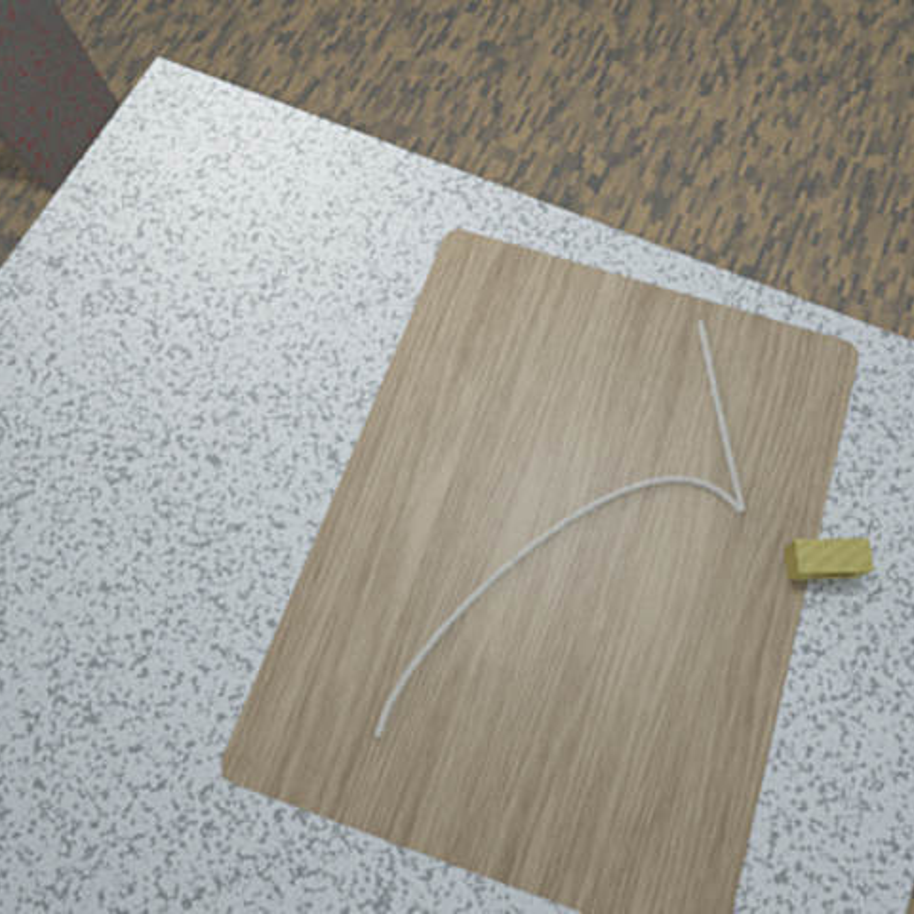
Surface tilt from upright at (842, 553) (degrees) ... 90 deg
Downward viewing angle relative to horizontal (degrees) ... 70 deg
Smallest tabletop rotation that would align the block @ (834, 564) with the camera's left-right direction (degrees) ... 0 deg
